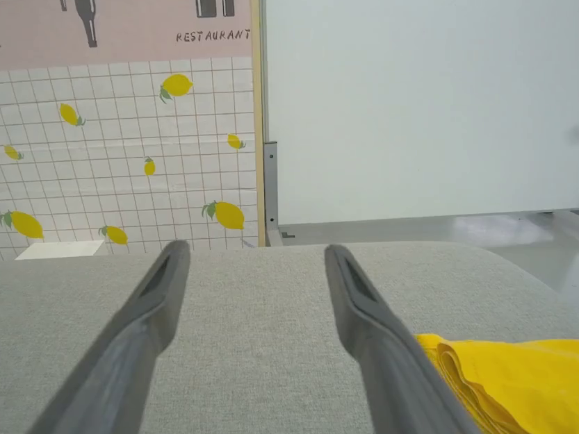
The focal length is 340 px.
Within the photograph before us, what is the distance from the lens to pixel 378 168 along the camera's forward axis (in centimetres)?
113.1

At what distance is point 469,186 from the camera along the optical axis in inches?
47.31

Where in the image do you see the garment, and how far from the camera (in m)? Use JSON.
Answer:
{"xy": [550, 396], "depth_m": 0.228}

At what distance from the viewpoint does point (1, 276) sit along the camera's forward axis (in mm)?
387

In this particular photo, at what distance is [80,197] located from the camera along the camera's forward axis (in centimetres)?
86.6

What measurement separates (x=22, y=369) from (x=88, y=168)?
69.8cm

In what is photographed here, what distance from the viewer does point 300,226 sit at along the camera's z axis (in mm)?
1193

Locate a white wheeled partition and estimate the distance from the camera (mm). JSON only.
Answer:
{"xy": [447, 96], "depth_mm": 1068}

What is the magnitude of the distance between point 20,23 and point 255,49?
0.533 metres

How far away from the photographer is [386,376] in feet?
0.226

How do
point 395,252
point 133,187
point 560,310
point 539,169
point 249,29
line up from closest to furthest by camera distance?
point 560,310 < point 395,252 < point 249,29 < point 133,187 < point 539,169

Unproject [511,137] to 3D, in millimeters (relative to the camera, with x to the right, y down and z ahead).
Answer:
(687, -248, 1149)

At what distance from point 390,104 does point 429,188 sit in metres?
0.317

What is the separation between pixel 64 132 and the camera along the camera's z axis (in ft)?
2.597

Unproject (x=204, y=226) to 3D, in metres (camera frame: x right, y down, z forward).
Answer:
(-0.239, 0.026, 0.946)

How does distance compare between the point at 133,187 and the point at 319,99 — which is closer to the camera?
the point at 133,187

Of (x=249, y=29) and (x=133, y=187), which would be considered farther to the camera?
(x=133, y=187)

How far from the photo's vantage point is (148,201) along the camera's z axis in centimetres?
89.5

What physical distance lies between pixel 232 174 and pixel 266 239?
25.9cm
